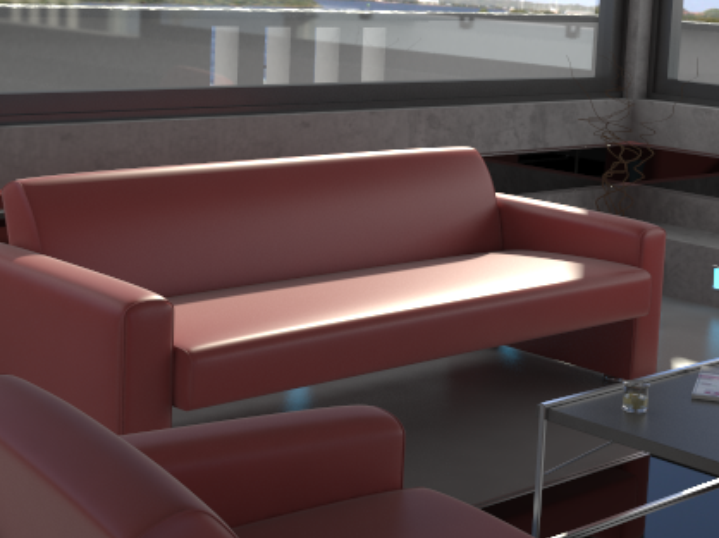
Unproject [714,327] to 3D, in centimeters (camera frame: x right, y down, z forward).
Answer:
(171, 28, 728)

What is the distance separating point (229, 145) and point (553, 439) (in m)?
2.02

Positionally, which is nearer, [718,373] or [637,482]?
[718,373]

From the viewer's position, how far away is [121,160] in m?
6.22

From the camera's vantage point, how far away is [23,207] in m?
5.10

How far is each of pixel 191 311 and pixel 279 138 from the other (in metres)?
1.94

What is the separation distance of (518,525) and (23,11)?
2.85 metres

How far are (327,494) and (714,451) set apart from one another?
4.06 feet

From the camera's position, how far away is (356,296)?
206 inches

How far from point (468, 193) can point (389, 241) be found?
0.52 metres

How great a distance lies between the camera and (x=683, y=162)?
8.23m

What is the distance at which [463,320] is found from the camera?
525 cm

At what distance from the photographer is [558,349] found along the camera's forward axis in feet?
20.9

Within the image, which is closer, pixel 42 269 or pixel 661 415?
pixel 661 415

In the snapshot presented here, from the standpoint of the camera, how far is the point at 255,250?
5.63 meters

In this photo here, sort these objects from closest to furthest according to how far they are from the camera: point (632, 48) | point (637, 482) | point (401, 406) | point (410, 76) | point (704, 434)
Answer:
point (704, 434) < point (637, 482) < point (401, 406) < point (410, 76) < point (632, 48)

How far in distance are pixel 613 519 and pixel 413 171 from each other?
203 cm

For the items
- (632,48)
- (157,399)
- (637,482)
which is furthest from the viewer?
(632,48)

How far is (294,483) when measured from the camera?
326 centimetres

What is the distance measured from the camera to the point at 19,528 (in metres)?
2.69

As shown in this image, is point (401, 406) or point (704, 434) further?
point (401, 406)

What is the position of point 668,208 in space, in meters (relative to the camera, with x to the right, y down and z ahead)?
(1.70, -0.33, 8.34)

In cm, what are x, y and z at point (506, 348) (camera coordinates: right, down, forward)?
(65, 35, 674)
